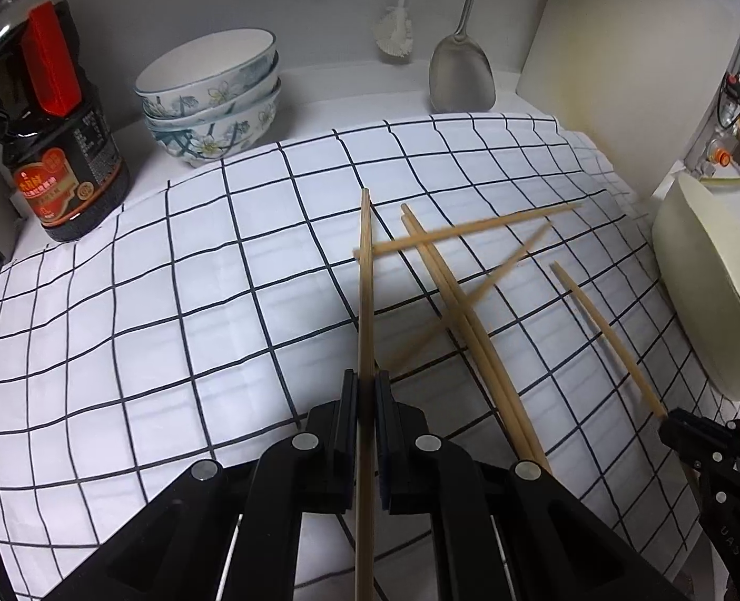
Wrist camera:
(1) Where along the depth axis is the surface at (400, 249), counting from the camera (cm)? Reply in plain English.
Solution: The surface at (400, 249) sits 20.8 cm from the camera.
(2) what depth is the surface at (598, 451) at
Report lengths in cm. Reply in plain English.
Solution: The surface at (598, 451) is at a depth of 14.7 cm.
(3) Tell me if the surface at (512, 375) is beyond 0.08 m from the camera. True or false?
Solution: True.
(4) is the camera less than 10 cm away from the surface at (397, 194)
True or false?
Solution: False.
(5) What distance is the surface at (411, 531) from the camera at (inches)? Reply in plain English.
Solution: The surface at (411, 531) is at a depth of 4.8 in.
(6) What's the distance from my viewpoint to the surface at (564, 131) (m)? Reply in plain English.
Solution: The surface at (564, 131) sits 0.328 m from the camera.
